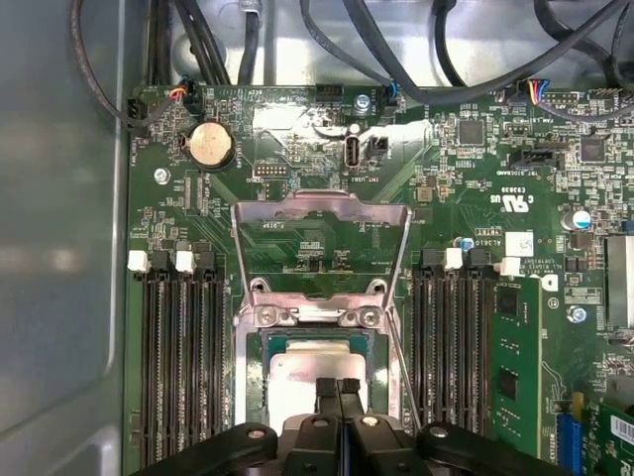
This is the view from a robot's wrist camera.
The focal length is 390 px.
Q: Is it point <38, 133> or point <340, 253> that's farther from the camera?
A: point <340, 253>
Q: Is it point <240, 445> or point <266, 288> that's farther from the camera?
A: point <266, 288>
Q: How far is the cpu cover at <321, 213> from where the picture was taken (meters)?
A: 0.185
